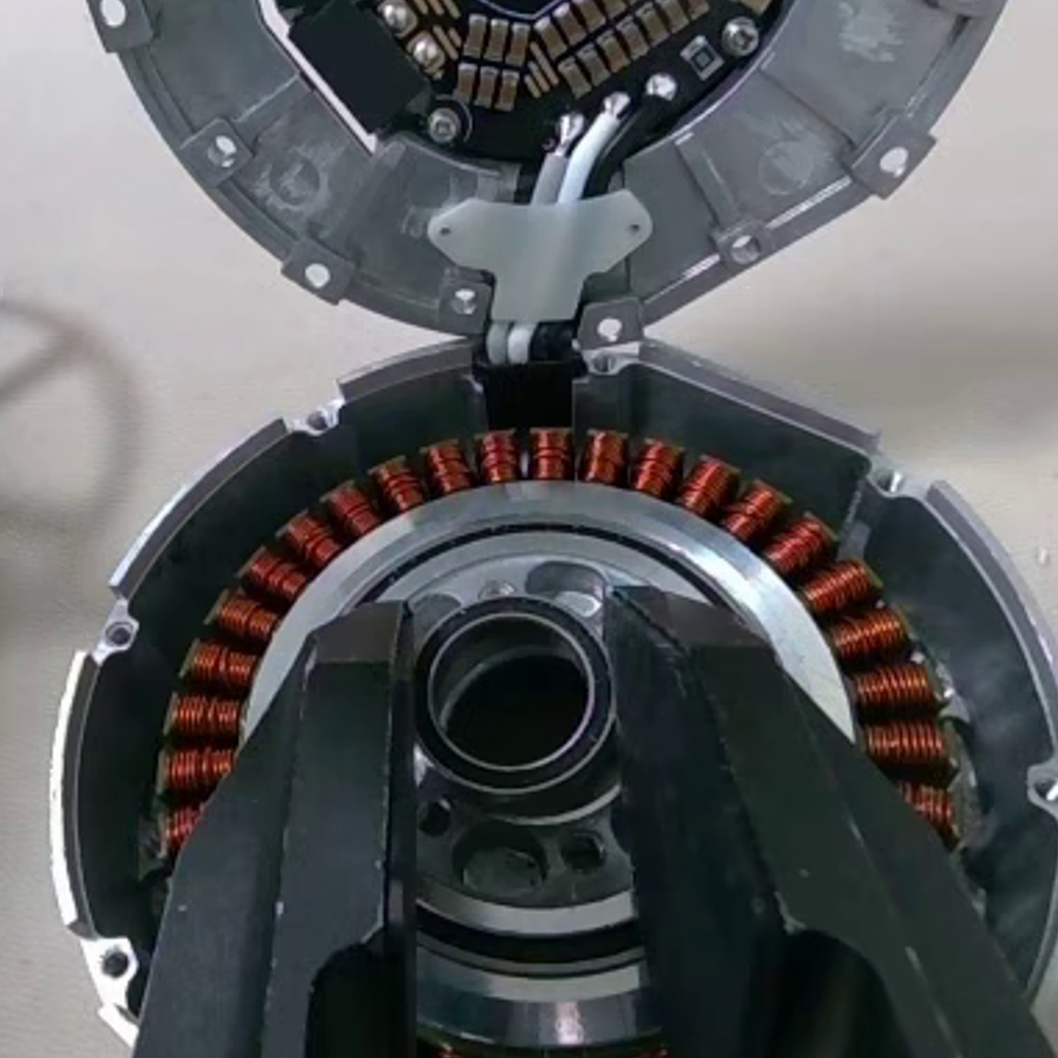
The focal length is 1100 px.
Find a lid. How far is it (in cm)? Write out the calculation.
Position in the image: (359, 34)
Edge pixels: (137, 90), (953, 90)
Apparent span = 953 − 137 = 816 px
Real span ≈ 8.2 cm
Depth = focal length × real span ÷ apparent span = 1100 × 8.2 ÷ 816 = 11.1 cm
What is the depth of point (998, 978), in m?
0.060
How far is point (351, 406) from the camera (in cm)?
12.1
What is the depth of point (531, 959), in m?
0.093
